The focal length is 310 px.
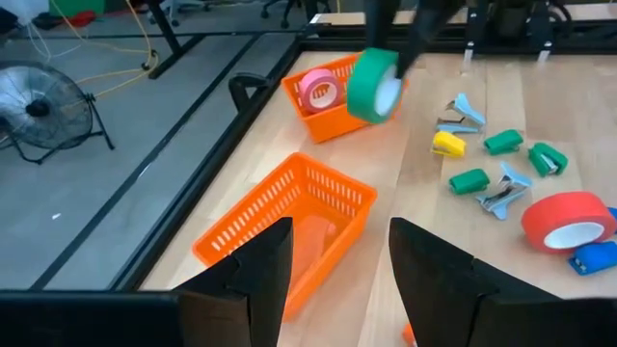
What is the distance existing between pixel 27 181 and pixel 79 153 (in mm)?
324

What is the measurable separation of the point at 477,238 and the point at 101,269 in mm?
1580

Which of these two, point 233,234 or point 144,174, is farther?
point 144,174

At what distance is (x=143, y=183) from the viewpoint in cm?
171.5

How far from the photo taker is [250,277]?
0.209 feet

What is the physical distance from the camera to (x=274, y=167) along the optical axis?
429 millimetres

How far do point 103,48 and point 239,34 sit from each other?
5.280ft

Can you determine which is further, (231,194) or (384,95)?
(231,194)

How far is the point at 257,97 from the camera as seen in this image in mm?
516

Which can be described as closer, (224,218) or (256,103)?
(224,218)

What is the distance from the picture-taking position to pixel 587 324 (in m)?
0.04

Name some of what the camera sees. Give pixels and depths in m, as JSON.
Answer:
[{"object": "pink tape", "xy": [320, 89], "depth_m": 0.458}, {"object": "orange basket", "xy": [313, 246], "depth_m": 0.336}]

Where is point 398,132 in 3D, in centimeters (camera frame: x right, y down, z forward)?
(12.1, -6.1, 43.2)

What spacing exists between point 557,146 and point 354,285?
297 millimetres

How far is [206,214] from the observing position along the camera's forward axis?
0.39m

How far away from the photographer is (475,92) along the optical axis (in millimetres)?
462

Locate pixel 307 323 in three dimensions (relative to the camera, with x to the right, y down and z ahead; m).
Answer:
(-0.004, 0.135, 0.286)

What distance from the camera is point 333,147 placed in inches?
17.09
